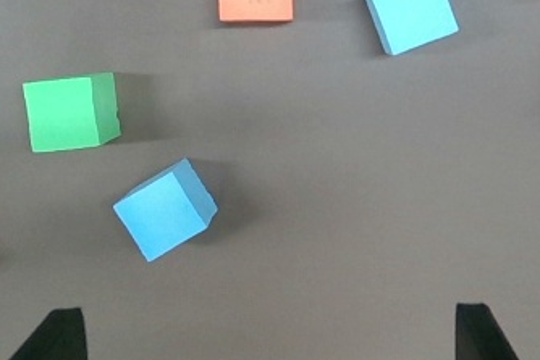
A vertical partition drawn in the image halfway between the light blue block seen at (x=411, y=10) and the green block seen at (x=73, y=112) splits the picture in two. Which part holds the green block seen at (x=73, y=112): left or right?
Left
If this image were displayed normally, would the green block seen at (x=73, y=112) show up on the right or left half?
Left
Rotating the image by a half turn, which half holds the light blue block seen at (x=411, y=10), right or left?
Left
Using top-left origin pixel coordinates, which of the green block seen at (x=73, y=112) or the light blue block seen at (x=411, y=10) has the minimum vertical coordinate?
The light blue block
